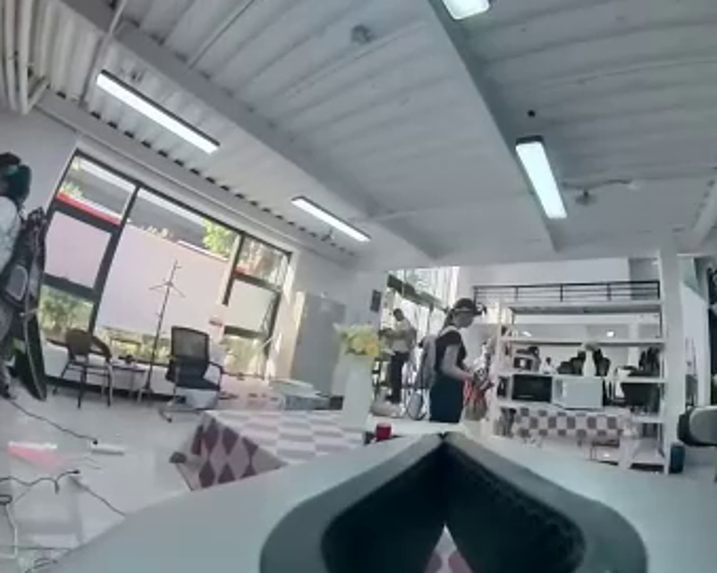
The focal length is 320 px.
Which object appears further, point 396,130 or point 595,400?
point 396,130

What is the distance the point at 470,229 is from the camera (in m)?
4.185

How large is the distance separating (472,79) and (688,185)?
261.1cm

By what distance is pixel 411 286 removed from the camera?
212.09 inches

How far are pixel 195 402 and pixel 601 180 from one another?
17.706 feet

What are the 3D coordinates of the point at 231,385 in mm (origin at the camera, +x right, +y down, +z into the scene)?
(-1833, 1398, 4539)

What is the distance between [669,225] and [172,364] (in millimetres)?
6201

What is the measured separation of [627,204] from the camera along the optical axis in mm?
2639

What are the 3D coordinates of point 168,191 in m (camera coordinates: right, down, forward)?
(-2.582, -1.206, 4.077)

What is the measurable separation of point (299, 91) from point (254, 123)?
60.7cm

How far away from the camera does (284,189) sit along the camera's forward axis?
4.237 metres

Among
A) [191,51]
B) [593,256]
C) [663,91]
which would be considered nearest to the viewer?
[663,91]

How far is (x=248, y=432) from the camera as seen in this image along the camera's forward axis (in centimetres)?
79.1

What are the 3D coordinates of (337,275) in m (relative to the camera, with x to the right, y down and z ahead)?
(-0.369, -0.180, 5.593)

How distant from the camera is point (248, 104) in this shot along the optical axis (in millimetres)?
2722

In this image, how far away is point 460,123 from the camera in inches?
92.04

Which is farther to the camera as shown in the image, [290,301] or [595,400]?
[290,301]

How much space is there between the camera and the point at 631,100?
4.888 ft

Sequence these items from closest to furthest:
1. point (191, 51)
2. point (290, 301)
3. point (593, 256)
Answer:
point (191, 51) → point (593, 256) → point (290, 301)

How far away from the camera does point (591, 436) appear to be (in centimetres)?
170.6

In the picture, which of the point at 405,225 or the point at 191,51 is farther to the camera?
the point at 405,225

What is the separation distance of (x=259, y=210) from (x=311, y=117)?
2.426 m

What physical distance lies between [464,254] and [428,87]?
296.3 centimetres
